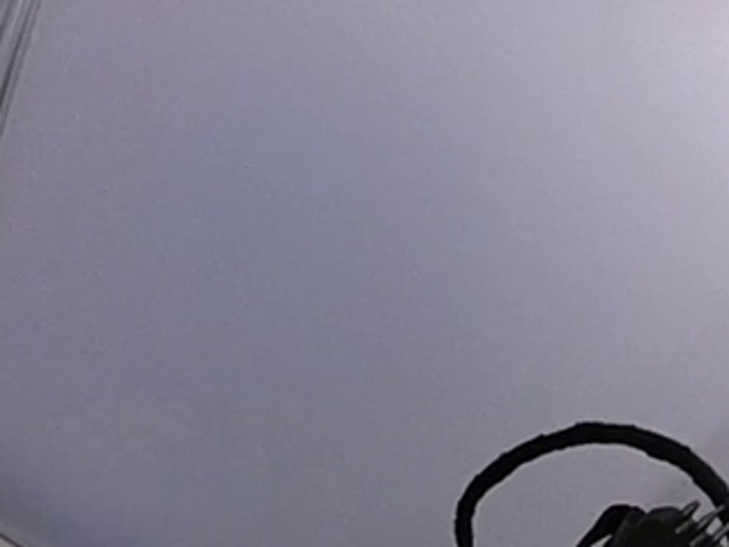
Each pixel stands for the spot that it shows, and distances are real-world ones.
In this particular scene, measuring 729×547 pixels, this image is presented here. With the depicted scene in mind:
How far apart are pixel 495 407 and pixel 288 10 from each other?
0.373 meters

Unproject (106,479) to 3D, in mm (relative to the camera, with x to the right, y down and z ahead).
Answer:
(-251, 194, 742)

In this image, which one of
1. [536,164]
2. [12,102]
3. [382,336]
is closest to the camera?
[536,164]

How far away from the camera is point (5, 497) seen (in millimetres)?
782

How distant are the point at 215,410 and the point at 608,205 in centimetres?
37.6

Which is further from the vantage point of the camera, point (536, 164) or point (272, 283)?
point (272, 283)

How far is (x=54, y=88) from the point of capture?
73.7cm

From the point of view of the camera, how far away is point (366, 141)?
0.654 metres

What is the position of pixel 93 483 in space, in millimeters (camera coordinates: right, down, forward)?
(-267, 200, 747)

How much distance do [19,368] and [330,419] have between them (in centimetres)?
33.3

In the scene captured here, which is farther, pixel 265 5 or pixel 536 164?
pixel 265 5

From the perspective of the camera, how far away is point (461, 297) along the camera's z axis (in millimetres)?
638

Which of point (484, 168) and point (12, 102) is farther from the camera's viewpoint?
point (12, 102)

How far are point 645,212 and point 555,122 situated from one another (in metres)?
0.097

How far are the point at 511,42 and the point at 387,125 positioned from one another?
11.9 centimetres

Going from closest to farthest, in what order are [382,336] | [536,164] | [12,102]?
[536,164], [382,336], [12,102]

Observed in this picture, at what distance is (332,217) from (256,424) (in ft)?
0.624

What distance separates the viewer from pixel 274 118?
26.58 inches

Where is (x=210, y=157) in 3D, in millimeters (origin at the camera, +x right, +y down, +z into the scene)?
(-133, -101, 693)

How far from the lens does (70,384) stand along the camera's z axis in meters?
0.748

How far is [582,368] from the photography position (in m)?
0.614

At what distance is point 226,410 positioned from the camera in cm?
70.0

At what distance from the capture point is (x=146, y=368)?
72.1 cm
